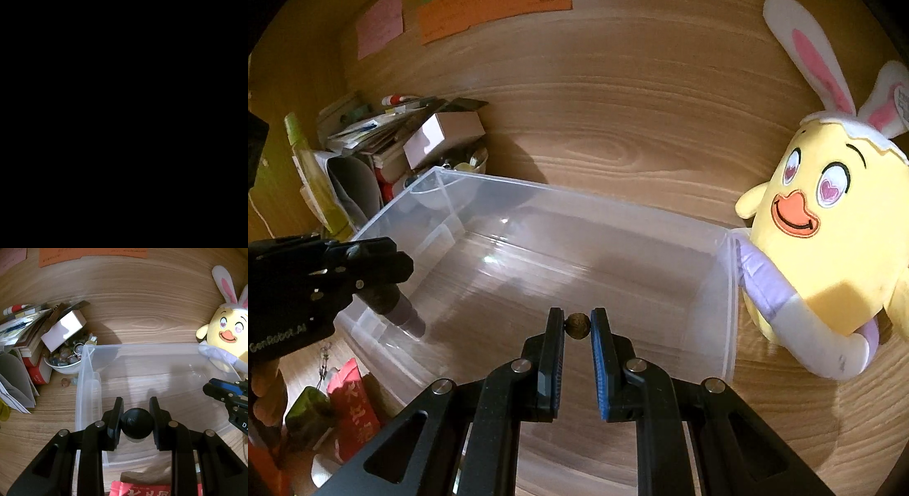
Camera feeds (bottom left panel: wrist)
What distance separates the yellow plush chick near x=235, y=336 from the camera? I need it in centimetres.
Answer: 17.6 cm
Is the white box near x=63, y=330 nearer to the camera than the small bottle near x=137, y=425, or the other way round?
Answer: the small bottle
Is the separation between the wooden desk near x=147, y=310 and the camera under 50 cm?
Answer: yep
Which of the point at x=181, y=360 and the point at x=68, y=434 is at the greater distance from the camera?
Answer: the point at x=181, y=360
